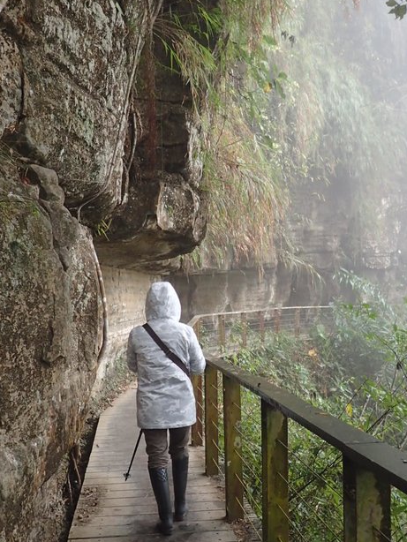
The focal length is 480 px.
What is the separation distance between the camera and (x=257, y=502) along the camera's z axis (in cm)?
370

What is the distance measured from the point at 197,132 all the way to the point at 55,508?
447cm

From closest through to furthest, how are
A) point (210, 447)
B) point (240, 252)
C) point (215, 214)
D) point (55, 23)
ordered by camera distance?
point (55, 23)
point (210, 447)
point (215, 214)
point (240, 252)

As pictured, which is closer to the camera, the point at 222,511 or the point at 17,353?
the point at 17,353

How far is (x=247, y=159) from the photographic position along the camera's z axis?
330 inches

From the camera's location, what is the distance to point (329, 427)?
5.92ft

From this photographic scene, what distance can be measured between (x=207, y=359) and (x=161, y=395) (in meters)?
1.01

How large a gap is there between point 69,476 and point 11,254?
2.73m

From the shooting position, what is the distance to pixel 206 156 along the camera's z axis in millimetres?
7004

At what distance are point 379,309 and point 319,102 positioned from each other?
24.2 ft

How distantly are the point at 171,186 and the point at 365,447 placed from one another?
4.82 metres

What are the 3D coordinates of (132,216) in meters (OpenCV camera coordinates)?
(-0.84, -0.64, 5.62)

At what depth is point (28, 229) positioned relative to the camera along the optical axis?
2.13 metres

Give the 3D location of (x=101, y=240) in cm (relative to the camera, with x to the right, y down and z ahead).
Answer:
(-129, -38, 604)

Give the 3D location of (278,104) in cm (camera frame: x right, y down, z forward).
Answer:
(238, -531, 1552)

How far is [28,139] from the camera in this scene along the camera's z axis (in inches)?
95.2

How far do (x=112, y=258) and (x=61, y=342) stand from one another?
5293mm

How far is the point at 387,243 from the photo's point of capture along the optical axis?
24.5 m

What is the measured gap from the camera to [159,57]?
17.6 feet

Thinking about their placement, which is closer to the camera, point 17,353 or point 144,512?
point 17,353

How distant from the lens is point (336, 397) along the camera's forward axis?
8185 millimetres

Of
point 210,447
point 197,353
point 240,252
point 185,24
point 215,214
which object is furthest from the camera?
point 240,252

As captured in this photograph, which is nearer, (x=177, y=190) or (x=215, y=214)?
(x=177, y=190)
